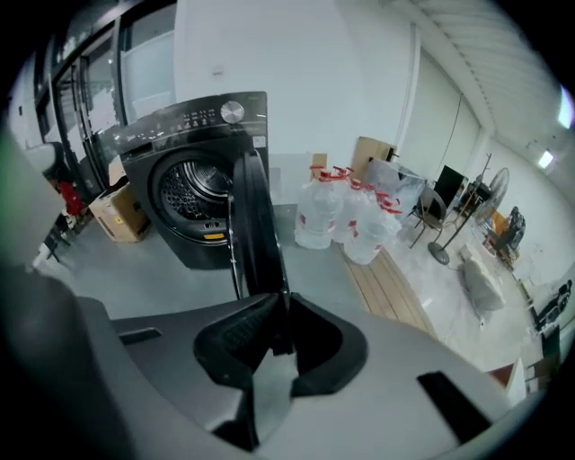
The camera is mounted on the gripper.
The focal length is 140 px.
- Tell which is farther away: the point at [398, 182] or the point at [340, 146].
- The point at [340, 146], by depth.
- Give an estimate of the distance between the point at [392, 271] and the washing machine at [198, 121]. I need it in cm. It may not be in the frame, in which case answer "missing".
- Estimated: 148.7 cm.
